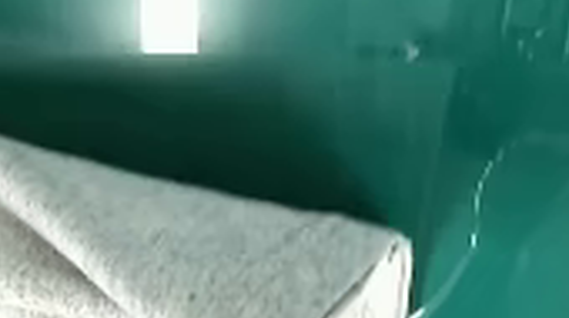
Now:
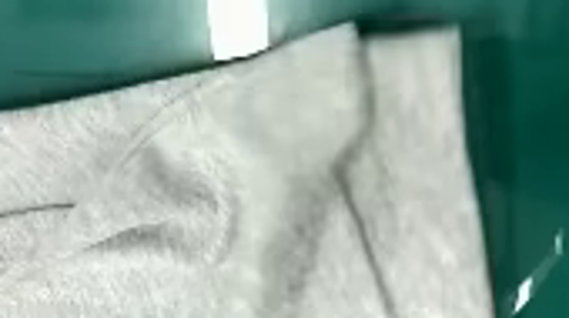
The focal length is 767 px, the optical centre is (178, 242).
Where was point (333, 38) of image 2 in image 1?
[287, 240]
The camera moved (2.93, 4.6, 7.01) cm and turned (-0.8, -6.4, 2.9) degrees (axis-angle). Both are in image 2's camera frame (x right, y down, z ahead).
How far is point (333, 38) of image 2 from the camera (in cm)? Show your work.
Same point in image 1: (287, 240)
Lens distortion: small
Without the rotation = (287, 240) rotated by (0.8, 6.4, -2.9) degrees = (376, 221)
Disparity in y = 221 − 38 = 183 px
Pixels from centre = 221 − 242 = -21 px
Depth = (focal length × move down − pixels from centre × move ahead) / disparity = (767 × 4.6 − (-21) × 7.01) / 183 = (3528.2 − (-147.21)) / 183 = 3675.41 / 183 = 20.1 cm
